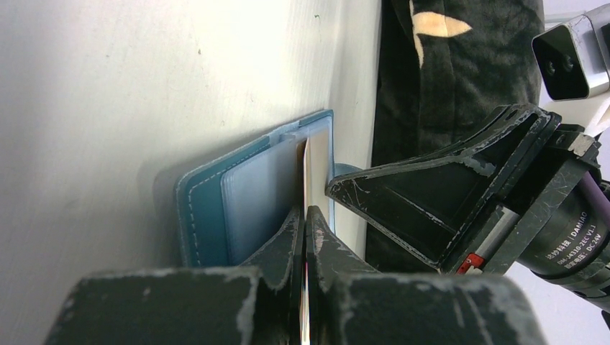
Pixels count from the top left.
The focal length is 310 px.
Input: nearer the camera? pixel (299, 139) or pixel (183, 105)
Output: pixel (183, 105)
Input: Estimate how far from the lens pixel (575, 205) is. Answer in cm. Round it.
Output: 16 cm
Input: Now find how far pixel (183, 105) is from pixel (299, 139). Answer in cm. Round it.
Output: 8 cm
